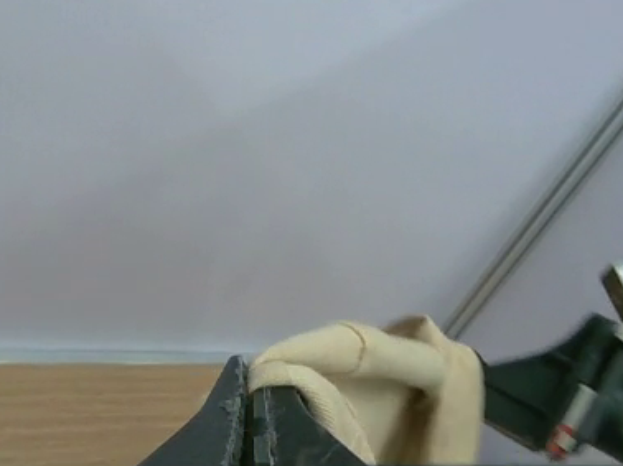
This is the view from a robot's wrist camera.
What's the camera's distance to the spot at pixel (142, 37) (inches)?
26.0 in
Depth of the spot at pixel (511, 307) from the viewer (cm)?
111.5 cm
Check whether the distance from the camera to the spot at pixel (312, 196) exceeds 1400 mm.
no
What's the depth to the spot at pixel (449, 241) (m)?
1.040 m
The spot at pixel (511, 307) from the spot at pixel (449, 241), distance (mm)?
183 mm
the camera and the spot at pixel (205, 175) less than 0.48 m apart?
no
